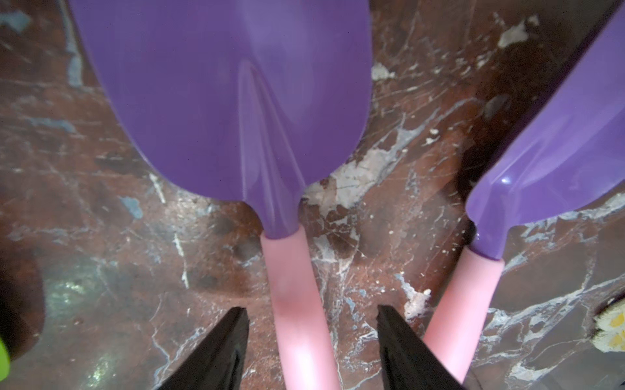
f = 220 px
vertical aim offset for the purple shovel seen at (561, 165), gripper frame (millimeters) = up 57
lateral gap to the pink handle seen at (456, 324) (millimeters) = right 77
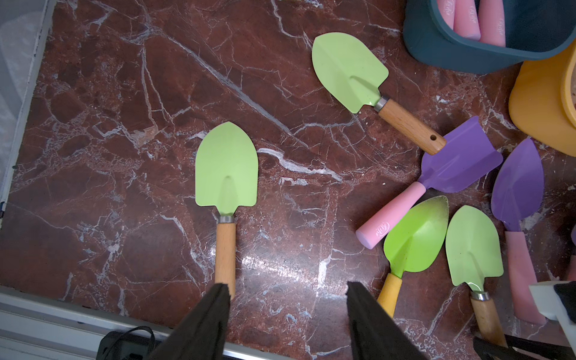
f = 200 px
vertical aim offset for the green trowel seen at (351, 71), gripper frame (millimeters) = up 86
lateral gap to the purple shovel seen at (519, 185) (millimeters) = right 309
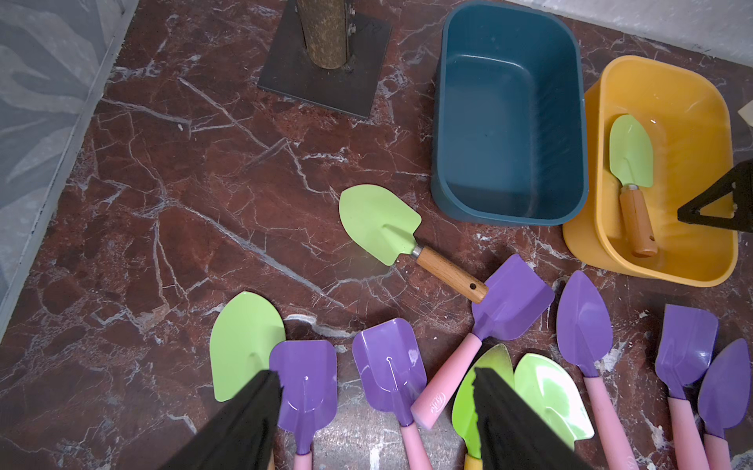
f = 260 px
lateral gap to the purple blade seen at (584, 325) (millimeters) = right 252
